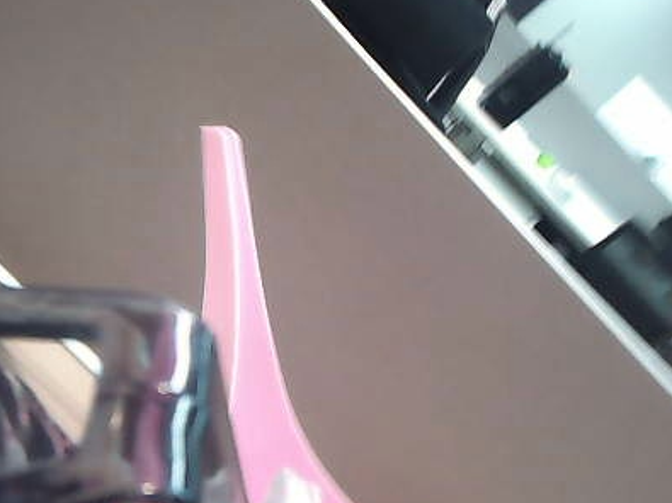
the depth at the spot at column 75, row 135 in millimeters?
550mm.
If I'm looking through this camera, how far away is the spot at column 385, row 135 in millimeters?
499mm.
What's the range from the camera to the spot at column 635, row 259 in millimeters?
2820mm.
i need the depth for the spot at column 339, row 305
(in millimeters)
552mm.
From this vantage point, how far off is the spot at column 582, row 80 in millimeters?
3837mm.
Can you tell how much farther the camera is from the spot at column 647, row 24 than from the spot at column 259, row 128 in millimeters?
3215mm.
Estimate the true distance between the spot at column 635, row 259 and the spot at column 75, row 135. (in millimeters)
2597mm.
